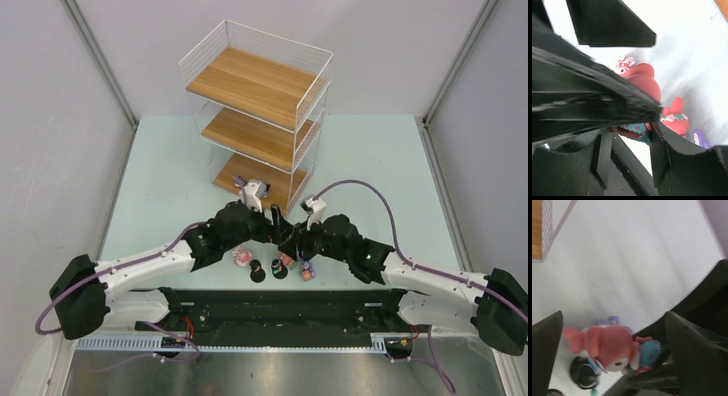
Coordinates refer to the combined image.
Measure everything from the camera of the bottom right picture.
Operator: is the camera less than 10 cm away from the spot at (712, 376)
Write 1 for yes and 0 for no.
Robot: 1
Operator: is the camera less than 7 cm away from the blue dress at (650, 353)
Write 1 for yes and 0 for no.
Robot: 0
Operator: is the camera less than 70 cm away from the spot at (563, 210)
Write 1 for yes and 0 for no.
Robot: 1
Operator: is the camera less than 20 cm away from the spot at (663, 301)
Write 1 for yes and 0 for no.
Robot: 0
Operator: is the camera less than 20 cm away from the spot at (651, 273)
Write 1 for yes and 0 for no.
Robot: 0
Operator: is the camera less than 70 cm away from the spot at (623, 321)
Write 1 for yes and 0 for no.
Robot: 1
